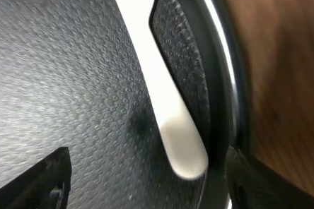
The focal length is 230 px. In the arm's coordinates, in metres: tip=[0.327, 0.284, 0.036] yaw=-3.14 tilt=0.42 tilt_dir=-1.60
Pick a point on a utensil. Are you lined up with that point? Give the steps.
Utensil: at (156, 76)
Going straight down, the gripper lands at: (145, 138)
Error right in the image ≈ 0.006 m
Error up in the image ≈ 0.037 m
Image right, in the arm's axes = (cos(yaw), sin(yaw)) = (cos(-3.14), sin(-3.14)) = (-1.000, -0.002)
Image up, in the arm's axes = (-sin(yaw), cos(yaw)) = (0.002, -1.000)
Move = error right * image right + error up * image up = 0.006 * (-1.000, -0.002) + 0.037 * (0.002, -1.000) = (-0.006, -0.037) m
New position = tip + move = (0.327, 0.284) + (-0.006, -0.037) = (0.321, 0.247) m
Length of the move = sqrt((-0.006)^2 + (-0.037)^2) = 0.037 m
Lined up (within 0.02 m)? 0.037 >= 0.02, so no
